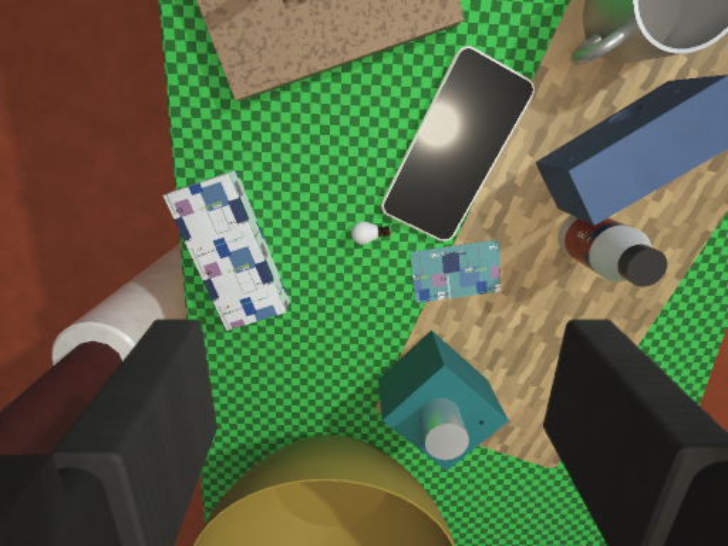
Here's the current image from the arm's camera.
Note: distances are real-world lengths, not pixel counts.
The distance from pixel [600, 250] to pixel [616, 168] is 65 mm.
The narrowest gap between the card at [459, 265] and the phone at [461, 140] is 7 mm.
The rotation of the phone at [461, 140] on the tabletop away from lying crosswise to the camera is 64 degrees.
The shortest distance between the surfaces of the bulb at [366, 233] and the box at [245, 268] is 80 mm.
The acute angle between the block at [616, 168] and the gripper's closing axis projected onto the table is 33 degrees.
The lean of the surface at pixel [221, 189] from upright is 90 degrees.
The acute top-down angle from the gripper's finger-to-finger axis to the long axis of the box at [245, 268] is 71 degrees.
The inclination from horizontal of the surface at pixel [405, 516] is 56 degrees.
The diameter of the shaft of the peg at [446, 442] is 37 mm.
